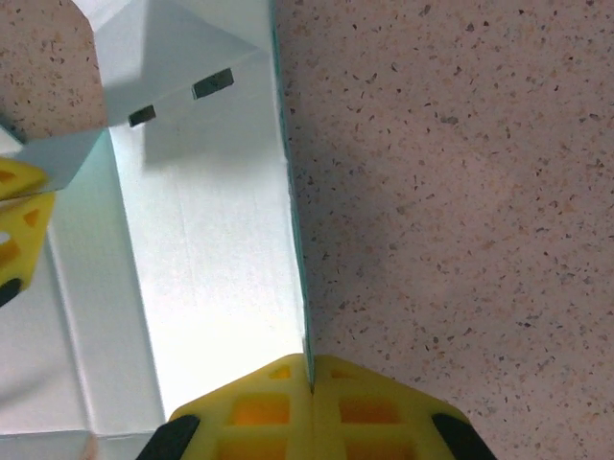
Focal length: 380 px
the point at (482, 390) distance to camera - 7.3 inches
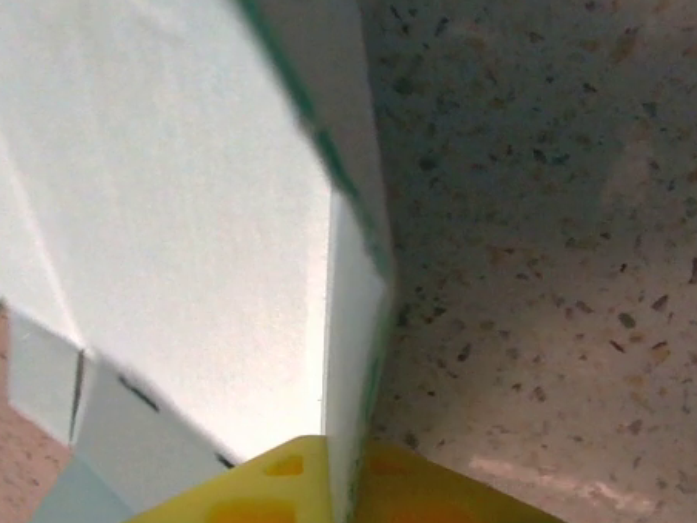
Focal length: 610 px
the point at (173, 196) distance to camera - 6.2 inches
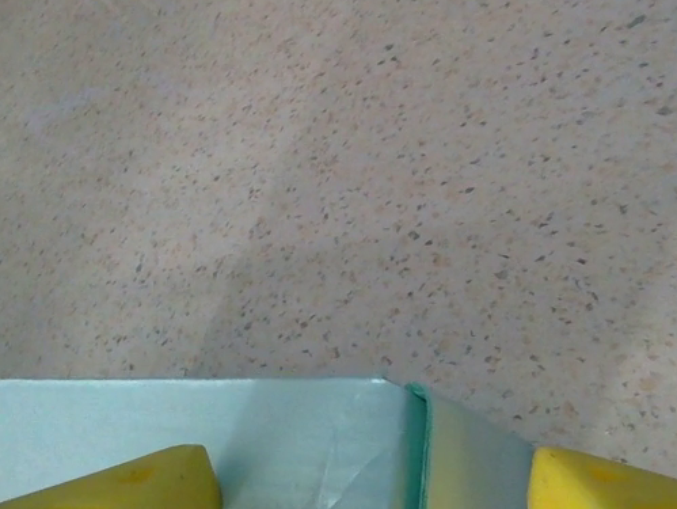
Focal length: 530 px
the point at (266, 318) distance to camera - 9.2 inches
